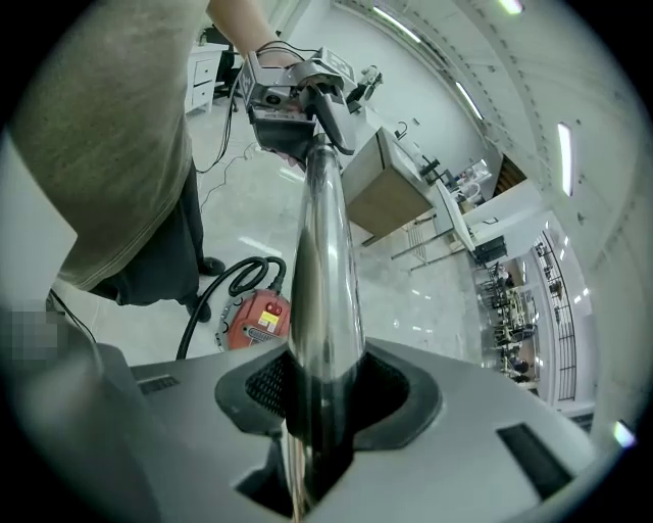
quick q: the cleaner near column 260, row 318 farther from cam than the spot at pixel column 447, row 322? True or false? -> false
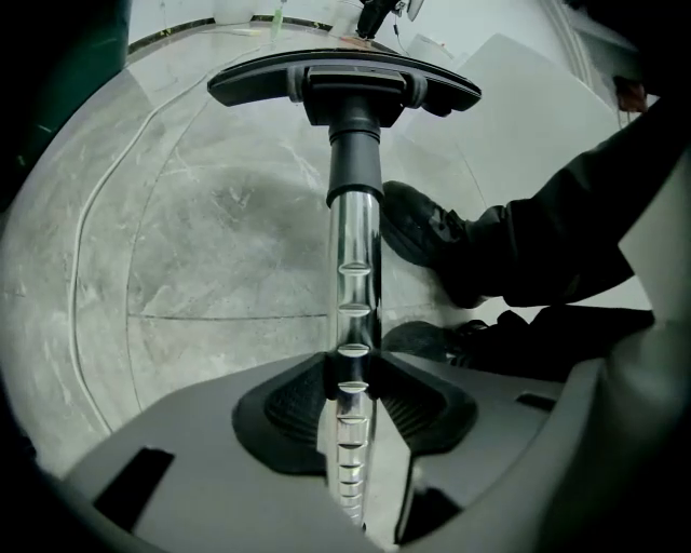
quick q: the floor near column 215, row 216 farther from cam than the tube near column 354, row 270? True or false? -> true
